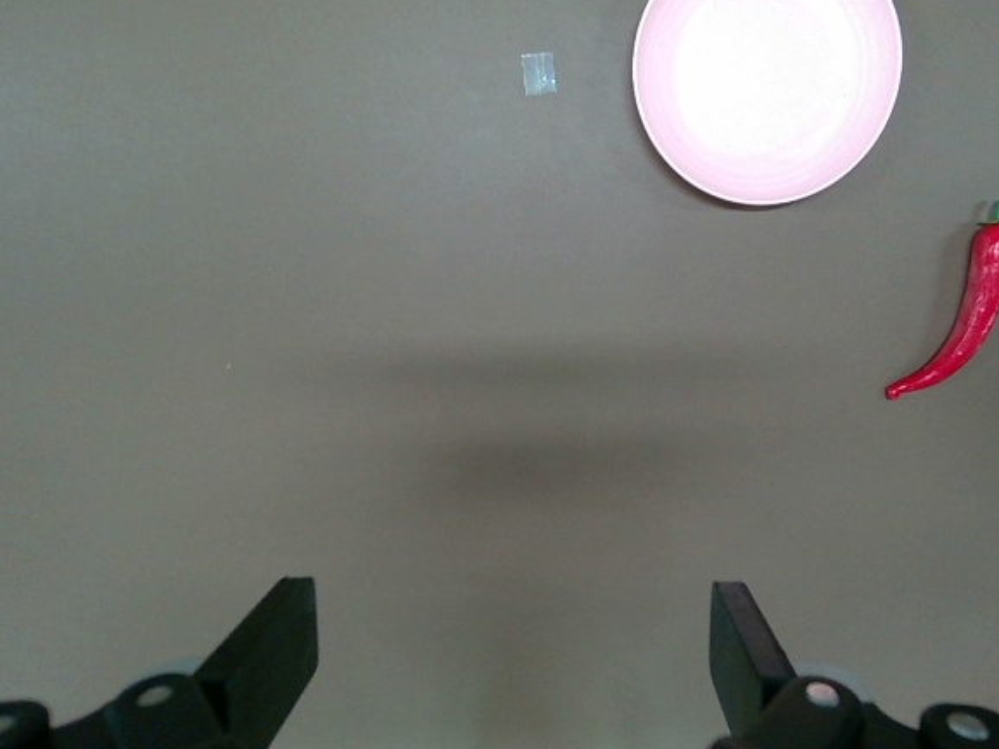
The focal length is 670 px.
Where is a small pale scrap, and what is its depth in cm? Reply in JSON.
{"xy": [540, 75], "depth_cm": 51.0}
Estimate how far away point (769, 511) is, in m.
0.577
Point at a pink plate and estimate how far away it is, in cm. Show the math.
Location: (769, 44)
Edges: (641, 20), (892, 104)
Apparent size = sqrt((892 - 641)**2 + (104 - 20)**2) = 265 px
Physical size ~ 19.5 cm
Depth = focal length * physical size / apparent size = 670 * 19.5 / 265 = 49.3 cm
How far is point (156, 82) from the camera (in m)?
0.514
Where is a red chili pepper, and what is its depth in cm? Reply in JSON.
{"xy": [996, 246], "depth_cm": 50.7}
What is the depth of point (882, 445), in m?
0.565
